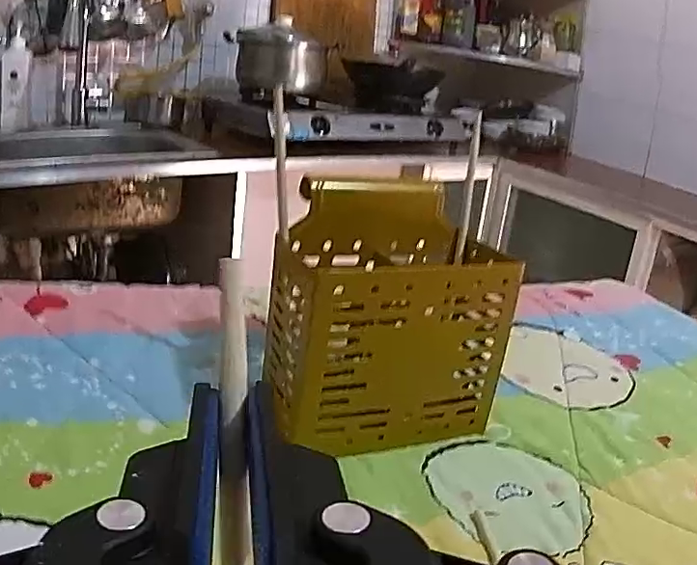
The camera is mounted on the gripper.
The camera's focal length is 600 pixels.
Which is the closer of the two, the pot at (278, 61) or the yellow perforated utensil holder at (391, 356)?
yellow perforated utensil holder
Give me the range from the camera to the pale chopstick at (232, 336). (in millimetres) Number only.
131
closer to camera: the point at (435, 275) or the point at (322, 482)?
point at (322, 482)
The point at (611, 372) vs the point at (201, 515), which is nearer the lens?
point at (201, 515)
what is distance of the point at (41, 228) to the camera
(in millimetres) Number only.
1081
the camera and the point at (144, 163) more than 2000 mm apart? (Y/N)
N
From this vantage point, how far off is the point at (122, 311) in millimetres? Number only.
489
